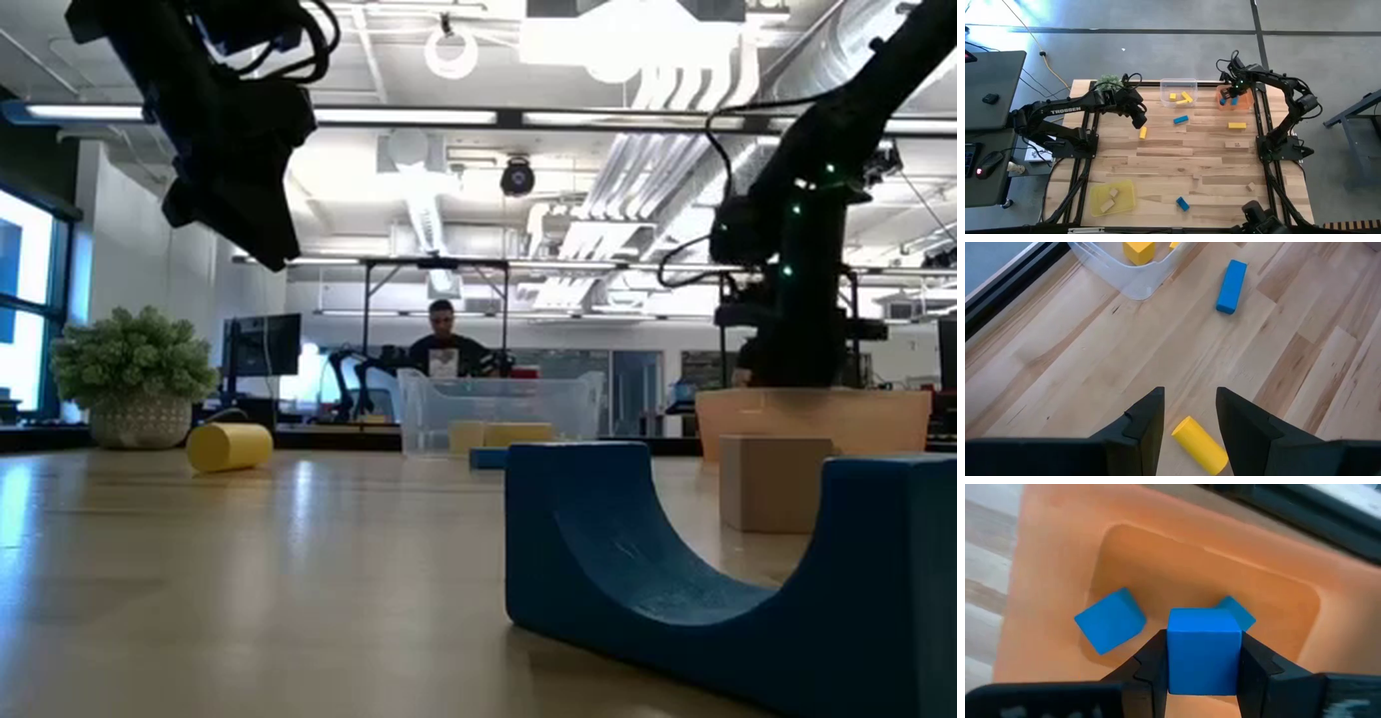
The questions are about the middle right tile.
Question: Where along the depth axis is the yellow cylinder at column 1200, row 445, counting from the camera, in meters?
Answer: Approx. 0.221 meters

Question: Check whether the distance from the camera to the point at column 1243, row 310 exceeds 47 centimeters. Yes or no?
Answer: No

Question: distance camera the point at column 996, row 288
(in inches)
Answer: Approx. 10.0 inches

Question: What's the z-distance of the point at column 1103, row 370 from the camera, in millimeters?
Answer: Approx. 255 millimeters

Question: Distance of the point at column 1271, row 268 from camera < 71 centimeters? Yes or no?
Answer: Yes

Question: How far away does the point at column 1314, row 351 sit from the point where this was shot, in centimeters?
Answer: Approx. 28.7 centimeters

